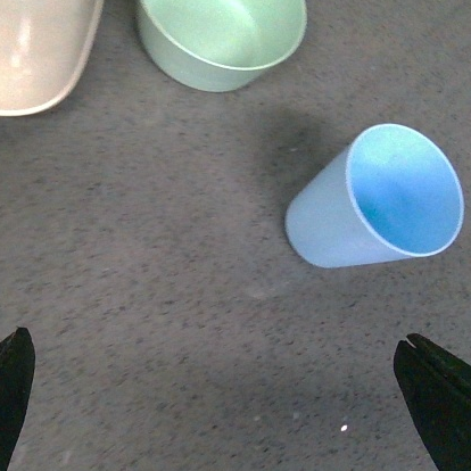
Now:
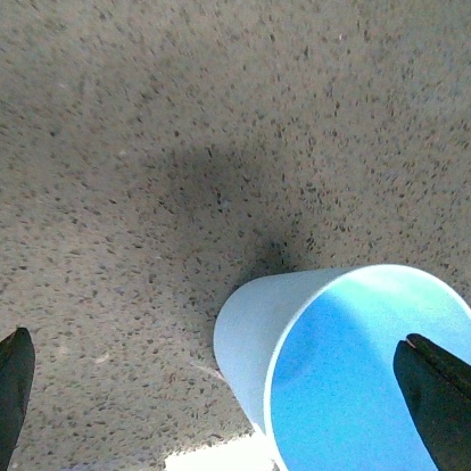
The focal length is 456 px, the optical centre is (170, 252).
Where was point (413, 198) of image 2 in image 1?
out of view
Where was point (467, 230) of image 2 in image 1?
out of view
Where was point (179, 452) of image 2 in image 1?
hidden
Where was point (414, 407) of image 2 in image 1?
on the gripper
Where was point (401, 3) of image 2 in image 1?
out of view
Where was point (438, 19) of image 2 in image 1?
out of view
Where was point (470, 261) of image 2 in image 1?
out of view
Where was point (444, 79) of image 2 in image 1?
out of view
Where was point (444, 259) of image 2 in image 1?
out of view
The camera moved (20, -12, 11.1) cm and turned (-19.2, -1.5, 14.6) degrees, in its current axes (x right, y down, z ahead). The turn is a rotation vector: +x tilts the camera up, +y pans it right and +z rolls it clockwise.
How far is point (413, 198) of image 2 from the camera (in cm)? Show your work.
Same point in image 1: out of view, so can't triangulate
Depth by eye ~ 22.9 cm
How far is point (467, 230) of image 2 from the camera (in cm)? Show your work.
Same point in image 1: out of view, so can't triangulate
Depth by eye ~ 23.6 cm
